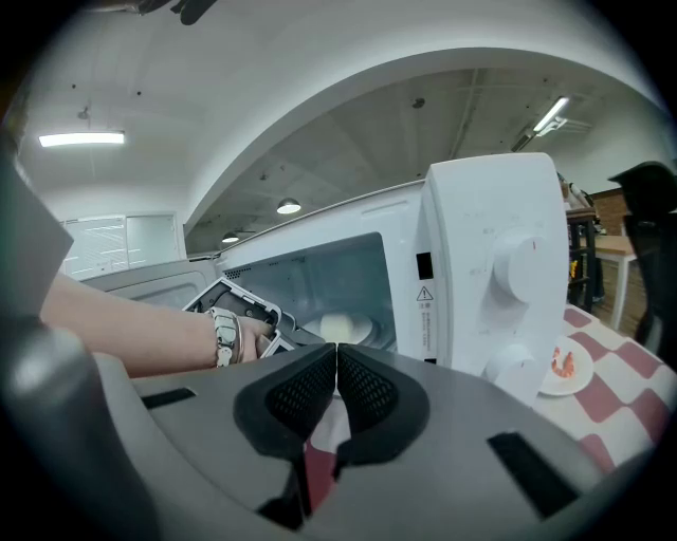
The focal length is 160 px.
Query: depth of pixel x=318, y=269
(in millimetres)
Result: 462 mm
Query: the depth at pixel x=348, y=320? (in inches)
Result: 11 in
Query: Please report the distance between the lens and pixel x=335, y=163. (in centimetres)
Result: 392 cm
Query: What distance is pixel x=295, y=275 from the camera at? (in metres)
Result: 0.45 m
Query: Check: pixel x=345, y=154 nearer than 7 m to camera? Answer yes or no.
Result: yes
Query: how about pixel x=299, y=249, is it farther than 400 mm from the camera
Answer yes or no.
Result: no
